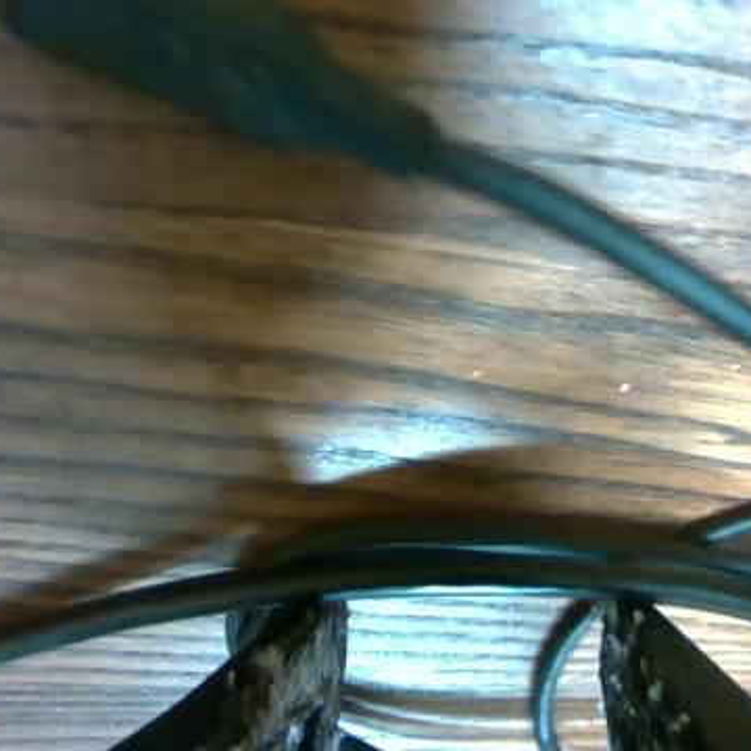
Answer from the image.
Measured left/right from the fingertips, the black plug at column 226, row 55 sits 0.022 meters to the left.
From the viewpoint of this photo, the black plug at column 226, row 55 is 0.061 meters away.
